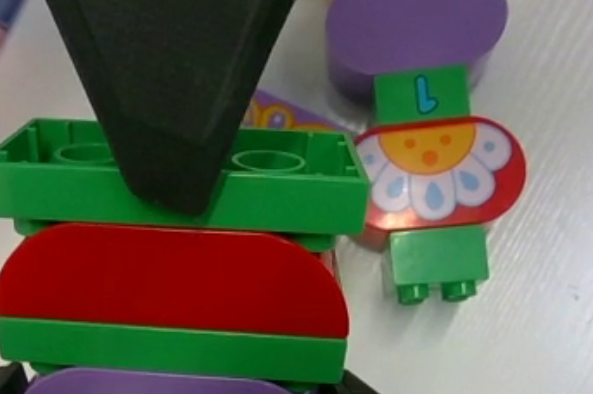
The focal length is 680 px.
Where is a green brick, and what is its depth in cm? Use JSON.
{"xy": [410, 97], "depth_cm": 23.8}
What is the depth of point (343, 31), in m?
0.24
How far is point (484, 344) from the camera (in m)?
0.27
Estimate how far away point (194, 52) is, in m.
0.09
